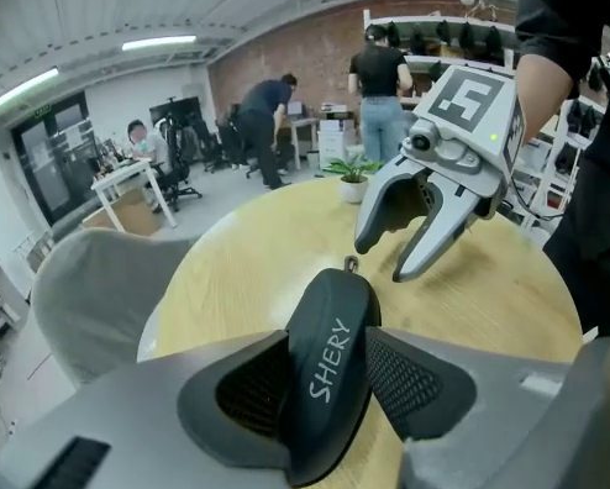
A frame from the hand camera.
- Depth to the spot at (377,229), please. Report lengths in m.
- I'd estimate 0.18m.
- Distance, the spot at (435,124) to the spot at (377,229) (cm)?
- I get 11cm.
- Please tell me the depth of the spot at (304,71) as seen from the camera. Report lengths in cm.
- The spot at (304,71) sits about 243cm away.
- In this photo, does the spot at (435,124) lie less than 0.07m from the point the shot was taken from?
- no
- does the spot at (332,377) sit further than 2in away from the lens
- yes
